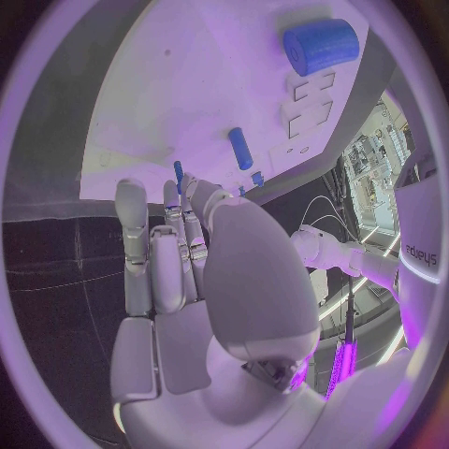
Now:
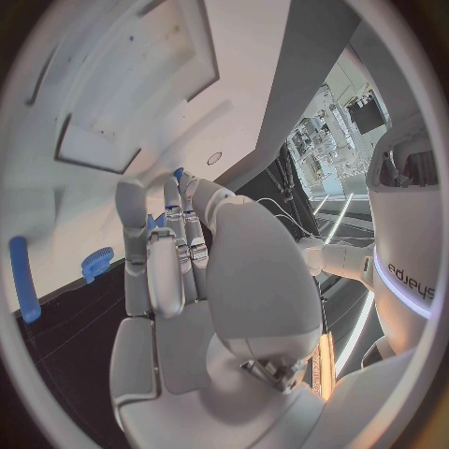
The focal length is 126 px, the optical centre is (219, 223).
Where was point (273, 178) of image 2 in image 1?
[328, 185]
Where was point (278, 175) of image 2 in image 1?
[333, 184]
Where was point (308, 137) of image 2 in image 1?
[365, 157]
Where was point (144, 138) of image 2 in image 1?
[301, 129]
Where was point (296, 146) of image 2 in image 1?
[353, 164]
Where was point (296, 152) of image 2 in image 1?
[351, 170]
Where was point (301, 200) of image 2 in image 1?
[351, 219]
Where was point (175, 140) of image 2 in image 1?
[299, 133]
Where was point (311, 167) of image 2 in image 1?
[364, 190]
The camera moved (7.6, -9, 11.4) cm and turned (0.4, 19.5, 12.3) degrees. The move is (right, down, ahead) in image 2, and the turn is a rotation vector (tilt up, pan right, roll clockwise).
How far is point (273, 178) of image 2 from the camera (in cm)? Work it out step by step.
In image 1: (328, 185)
Lens distortion: too large to triangulate
Depth by eye ≈ 65.2 cm
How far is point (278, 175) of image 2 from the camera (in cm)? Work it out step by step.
In image 1: (333, 184)
Lens distortion: too large to triangulate
Depth by eye ≈ 68.7 cm
